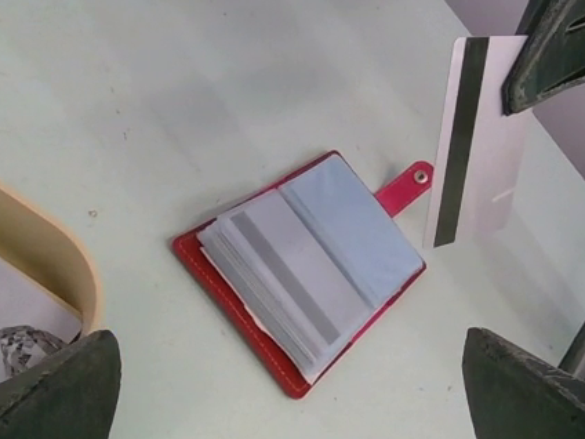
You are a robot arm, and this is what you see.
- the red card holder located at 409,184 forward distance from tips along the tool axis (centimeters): 23.9
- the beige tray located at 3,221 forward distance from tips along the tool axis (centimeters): 8.0
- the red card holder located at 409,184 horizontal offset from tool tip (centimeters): 8.3 to the right
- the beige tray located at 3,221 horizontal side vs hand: left
